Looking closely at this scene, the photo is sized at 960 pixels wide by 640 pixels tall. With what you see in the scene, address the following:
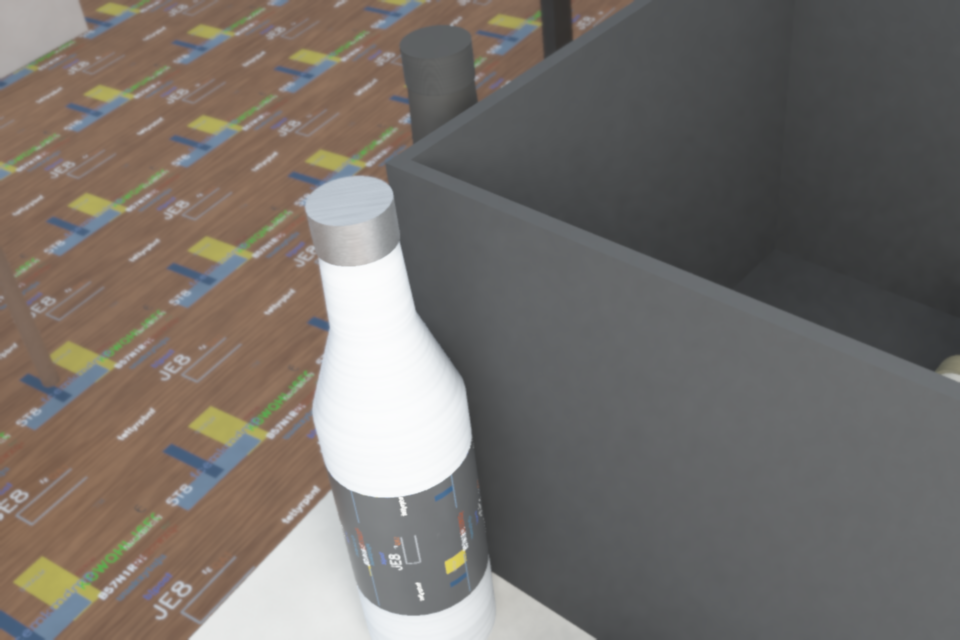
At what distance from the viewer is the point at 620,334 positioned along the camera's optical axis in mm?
391

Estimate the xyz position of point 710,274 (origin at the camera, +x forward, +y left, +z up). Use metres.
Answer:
(0.665, -0.132, 0.026)

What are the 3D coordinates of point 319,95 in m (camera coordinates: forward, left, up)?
(2.529, 0.349, 0.488)

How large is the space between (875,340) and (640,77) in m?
0.226

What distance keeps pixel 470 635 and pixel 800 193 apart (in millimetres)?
336

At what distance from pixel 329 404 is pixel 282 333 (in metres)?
1.501

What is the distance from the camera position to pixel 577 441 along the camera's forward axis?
44.4 centimetres

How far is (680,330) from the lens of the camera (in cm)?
37.0

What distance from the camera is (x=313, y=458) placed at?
5.519ft

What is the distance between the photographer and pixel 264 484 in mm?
1652

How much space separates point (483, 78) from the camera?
2517 millimetres

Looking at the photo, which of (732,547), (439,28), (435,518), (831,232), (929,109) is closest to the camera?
(732,547)

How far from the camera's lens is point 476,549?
1.606ft

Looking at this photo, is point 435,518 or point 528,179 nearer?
point 435,518

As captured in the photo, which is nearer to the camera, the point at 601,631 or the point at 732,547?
the point at 732,547

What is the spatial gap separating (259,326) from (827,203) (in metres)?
1.378

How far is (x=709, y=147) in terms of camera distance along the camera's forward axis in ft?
1.989
